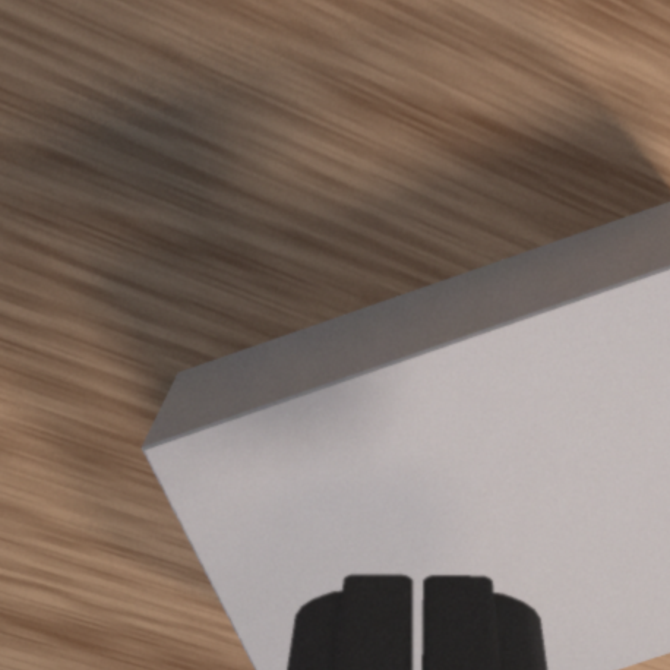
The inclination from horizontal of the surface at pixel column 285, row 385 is 90 degrees.
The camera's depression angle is 70 degrees.
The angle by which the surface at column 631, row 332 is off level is 0 degrees.
